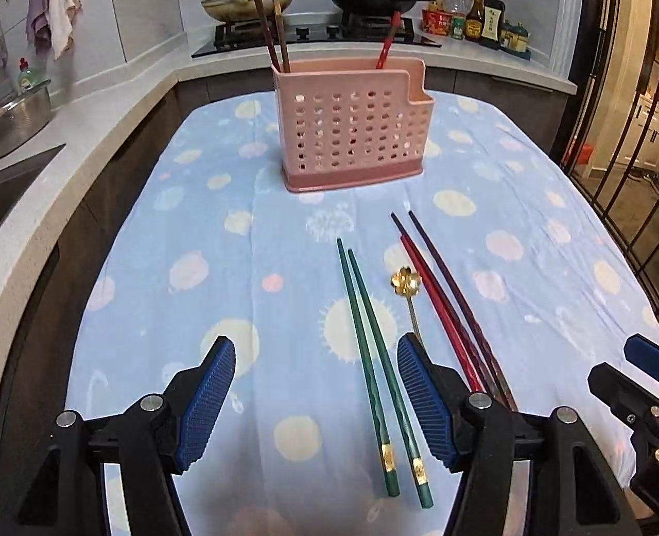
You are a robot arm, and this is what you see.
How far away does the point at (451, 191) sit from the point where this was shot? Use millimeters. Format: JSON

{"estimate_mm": 377}

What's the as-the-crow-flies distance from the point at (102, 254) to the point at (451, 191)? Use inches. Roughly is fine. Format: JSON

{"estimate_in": 21}

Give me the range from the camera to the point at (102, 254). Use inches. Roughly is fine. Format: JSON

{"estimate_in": 17}

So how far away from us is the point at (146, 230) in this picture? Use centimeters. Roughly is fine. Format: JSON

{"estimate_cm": 33}

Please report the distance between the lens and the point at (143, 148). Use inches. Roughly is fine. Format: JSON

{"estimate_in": 21}

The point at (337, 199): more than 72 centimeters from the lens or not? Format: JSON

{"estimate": false}

